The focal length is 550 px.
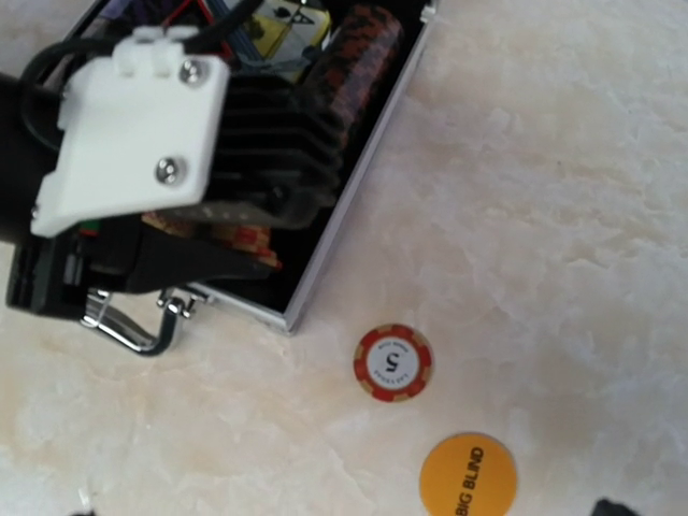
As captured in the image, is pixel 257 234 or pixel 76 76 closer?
pixel 76 76

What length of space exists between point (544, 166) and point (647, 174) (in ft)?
0.236

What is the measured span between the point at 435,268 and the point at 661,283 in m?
0.138

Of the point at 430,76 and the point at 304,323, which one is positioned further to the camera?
the point at 430,76

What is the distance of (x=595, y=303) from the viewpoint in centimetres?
29.0

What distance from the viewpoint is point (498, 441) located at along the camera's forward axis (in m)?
0.263

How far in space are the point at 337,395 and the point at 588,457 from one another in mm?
136

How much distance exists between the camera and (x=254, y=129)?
0.120 metres

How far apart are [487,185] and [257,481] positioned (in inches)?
8.07

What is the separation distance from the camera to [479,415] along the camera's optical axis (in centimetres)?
26.8

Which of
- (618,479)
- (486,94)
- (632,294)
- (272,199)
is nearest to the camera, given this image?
(272,199)

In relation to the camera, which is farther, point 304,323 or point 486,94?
point 486,94

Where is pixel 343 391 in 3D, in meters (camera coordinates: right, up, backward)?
(0.002, -0.067, -0.271)

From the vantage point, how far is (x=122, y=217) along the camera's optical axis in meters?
0.168

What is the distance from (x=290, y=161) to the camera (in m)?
0.118

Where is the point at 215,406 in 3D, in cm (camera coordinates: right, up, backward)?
(-6.2, -7.4, -26.6)

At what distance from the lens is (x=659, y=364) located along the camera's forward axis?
0.279m

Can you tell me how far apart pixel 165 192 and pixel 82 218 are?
33 millimetres

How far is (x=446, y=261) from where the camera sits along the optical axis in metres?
0.296

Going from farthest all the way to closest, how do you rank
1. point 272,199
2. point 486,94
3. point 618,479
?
point 486,94
point 618,479
point 272,199

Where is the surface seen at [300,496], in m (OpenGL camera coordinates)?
(-0.019, -0.115, -0.253)

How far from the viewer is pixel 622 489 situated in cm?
25.6

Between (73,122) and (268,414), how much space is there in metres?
0.173
